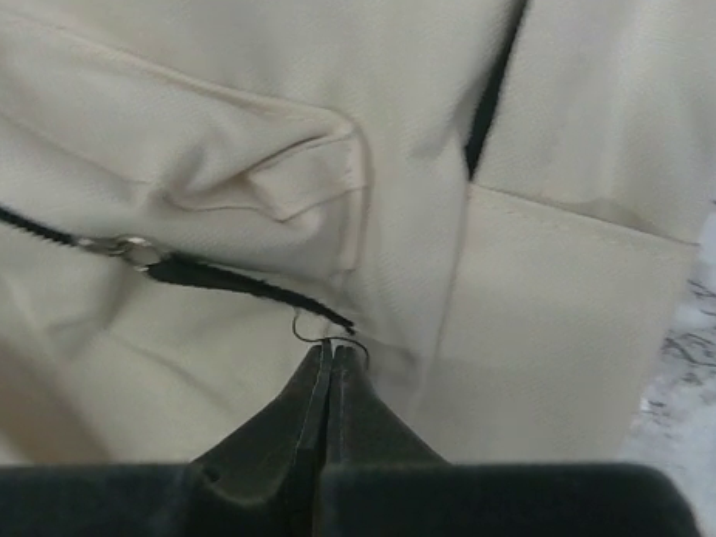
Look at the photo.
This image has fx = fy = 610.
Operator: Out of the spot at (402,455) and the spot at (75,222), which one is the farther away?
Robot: The spot at (75,222)
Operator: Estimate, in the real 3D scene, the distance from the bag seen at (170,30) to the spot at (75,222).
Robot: Roughly 4.9cm
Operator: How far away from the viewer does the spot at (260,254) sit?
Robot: Roughly 14.5cm
